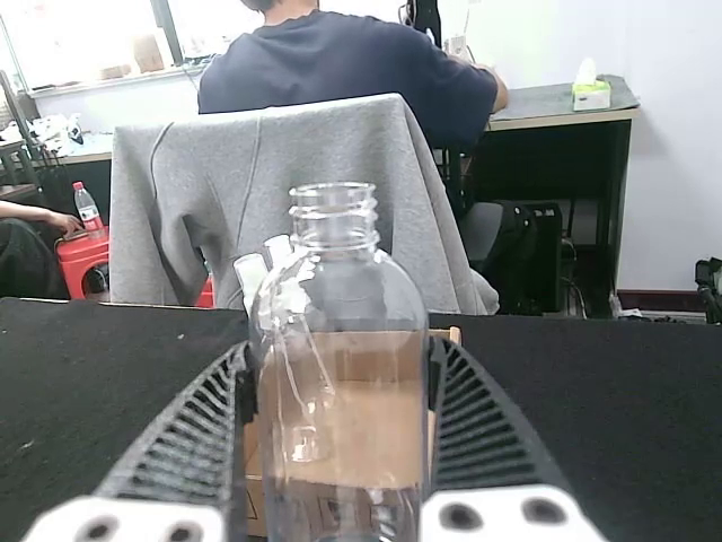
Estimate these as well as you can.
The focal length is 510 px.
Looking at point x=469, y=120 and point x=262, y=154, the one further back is point x=469, y=120.
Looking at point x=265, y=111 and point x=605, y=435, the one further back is point x=265, y=111.
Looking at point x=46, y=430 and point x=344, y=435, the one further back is point x=46, y=430.
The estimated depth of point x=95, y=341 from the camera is 52.3 cm.
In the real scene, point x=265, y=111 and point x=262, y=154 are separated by 5.0 cm, point to point.
